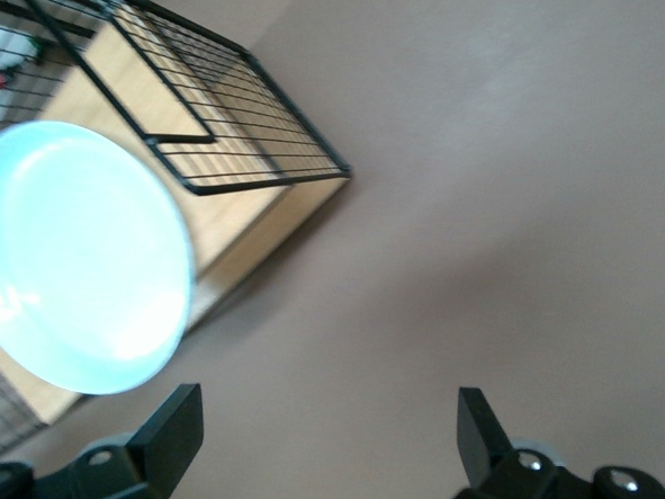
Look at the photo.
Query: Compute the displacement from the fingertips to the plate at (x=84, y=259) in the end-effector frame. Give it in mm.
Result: 181 mm left, 29 mm up and 142 mm forward to get there.
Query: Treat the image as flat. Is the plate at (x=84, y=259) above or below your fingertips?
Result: The plate at (x=84, y=259) appears above the fingertips in the image.
